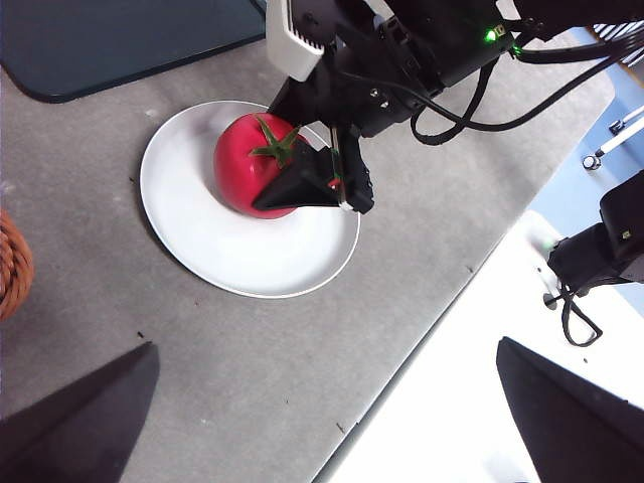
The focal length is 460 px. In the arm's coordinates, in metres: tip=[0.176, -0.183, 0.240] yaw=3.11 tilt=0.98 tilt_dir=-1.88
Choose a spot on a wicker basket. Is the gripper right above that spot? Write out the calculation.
Wicker basket: at (16, 261)
Going straight down, the gripper lands at: (203, 459)
Gap right in the picture ≈ -0.120 m
Gap up in the picture ≈ 0.081 m
Picture right, in the arm's axes = (cos(yaw), sin(yaw)) = (cos(3.11), sin(3.11)) = (-1.000, 0.032)
Picture up, in the arm's axes = (-sin(yaw), cos(yaw)) = (-0.032, -1.000)
Move = gap right × picture right + gap up × picture up = -0.120 × (-1.000, 0.032) + 0.081 × (-0.032, -1.000) = (0.117, -0.085) m
Target = tip + move = (0.176, -0.183) + (0.117, -0.085) = (0.293, -0.268) m
Distance to move = √(0.117² + (-0.085)²) = 0.145 m
Lined up (within 0.02 m)? 0.145 ≥ 0.02, so no
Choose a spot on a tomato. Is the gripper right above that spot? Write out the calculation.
Tomato: at (252, 156)
Going straight down, the gripper lands at: (203, 459)
Gap right in the picture ≈ -0.004 m
Gap up in the picture ≈ 0.195 m
Picture right, in the arm's axes = (cos(yaw), sin(yaw)) = (cos(3.11), sin(3.11)) = (-1.000, 0.032)
Picture up, in the arm's axes = (-sin(yaw), cos(yaw)) = (-0.032, -1.000)
Move = gap right × picture right + gap up × picture up = -0.004 × (-1.000, 0.032) + 0.195 × (-0.032, -1.000) = (-0.002, -0.195) m
Target = tip + move = (0.176, -0.183) + (-0.002, -0.195) = (0.174, -0.378) m
Distance to move = √((-0.002)² + (-0.195)²) = 0.195 m
Lined up (within 0.02 m)? 0.195 ≥ 0.02, so no
